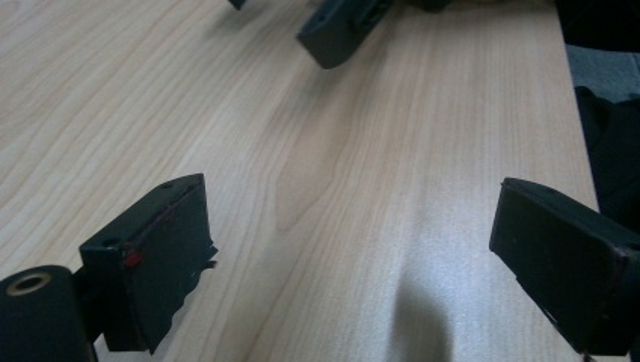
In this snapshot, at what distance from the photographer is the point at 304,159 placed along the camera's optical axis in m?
0.149

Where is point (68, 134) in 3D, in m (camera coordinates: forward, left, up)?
(0.151, 0.117, 0.022)

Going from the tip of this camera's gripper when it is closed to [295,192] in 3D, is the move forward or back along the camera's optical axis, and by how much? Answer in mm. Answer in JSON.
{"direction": "forward", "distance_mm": 25}

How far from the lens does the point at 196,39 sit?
197 millimetres

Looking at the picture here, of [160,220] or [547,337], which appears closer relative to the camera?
[160,220]

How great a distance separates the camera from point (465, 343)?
108 mm

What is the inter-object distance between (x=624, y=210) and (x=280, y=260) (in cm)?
19.8

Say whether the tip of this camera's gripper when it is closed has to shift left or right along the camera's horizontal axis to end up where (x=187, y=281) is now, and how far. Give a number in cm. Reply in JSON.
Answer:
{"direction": "left", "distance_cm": 4.3}

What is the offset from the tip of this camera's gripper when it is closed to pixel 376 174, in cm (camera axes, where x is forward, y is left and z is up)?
(3.3, -1.6, 1.1)

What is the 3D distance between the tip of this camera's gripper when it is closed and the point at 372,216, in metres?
0.024

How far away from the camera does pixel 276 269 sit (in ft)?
0.392

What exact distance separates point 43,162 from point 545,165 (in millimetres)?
228

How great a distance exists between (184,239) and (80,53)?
17.0 centimetres

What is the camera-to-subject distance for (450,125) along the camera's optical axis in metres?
0.166

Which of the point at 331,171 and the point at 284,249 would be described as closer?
the point at 284,249

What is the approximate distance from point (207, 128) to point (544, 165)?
0.161m

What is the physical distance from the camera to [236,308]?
4.37 inches

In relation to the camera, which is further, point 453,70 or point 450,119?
point 453,70

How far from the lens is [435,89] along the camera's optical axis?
0.182 meters

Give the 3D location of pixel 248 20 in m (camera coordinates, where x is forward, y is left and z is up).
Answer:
(0.213, 0.047, 0.105)

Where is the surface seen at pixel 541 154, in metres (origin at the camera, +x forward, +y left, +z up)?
(0.158, -0.107, 0.013)

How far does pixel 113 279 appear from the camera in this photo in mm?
60

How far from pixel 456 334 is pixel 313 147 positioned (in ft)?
0.309

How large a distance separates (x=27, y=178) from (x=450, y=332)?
176 mm

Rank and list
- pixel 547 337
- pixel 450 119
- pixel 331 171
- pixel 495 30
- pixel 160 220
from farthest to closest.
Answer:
1. pixel 495 30
2. pixel 450 119
3. pixel 331 171
4. pixel 547 337
5. pixel 160 220

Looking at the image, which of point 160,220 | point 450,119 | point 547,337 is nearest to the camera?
point 160,220

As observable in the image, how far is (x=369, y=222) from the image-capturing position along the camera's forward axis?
13.2cm
